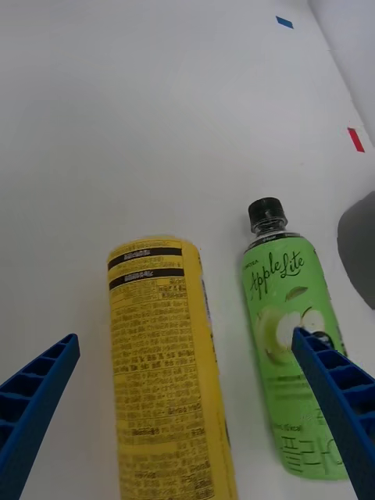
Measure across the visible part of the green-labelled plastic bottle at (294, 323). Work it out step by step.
Actual size ≈ 20.2 cm
Endpoints: (269, 198), (326, 479)
Apparent size = √((326 - 269)² + (479 - 198)²) = 287 px
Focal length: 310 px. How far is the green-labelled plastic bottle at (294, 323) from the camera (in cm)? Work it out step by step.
Distance from the camera = focal length · actual size / apparent size = 310 · 20.2 / 287 = 21.8 cm
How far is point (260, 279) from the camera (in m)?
0.235
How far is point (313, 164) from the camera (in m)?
0.398
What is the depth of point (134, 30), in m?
0.357
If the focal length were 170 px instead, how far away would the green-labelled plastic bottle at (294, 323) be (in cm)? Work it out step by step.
Distance from the camera = focal length · actual size / apparent size = 170 · 20.2 / 287 = 12.0 cm
